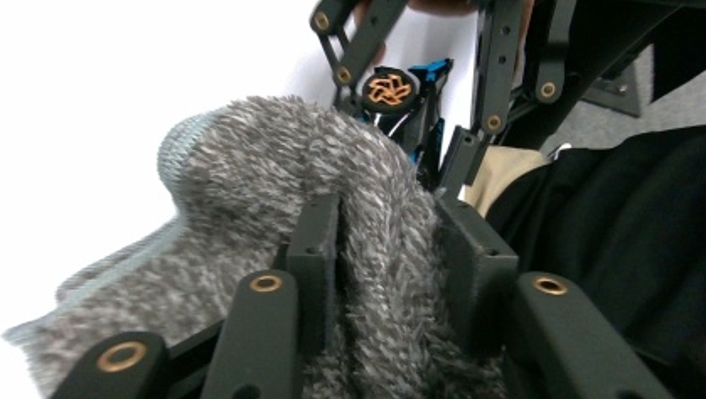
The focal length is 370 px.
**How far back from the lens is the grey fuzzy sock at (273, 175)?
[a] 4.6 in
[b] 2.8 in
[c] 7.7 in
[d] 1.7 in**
[a] 4.6 in

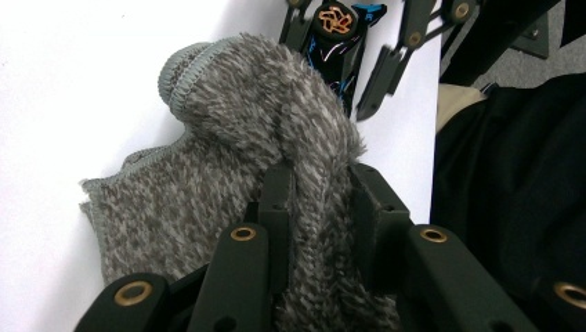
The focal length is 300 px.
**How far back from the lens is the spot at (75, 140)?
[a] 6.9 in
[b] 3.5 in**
[a] 6.9 in

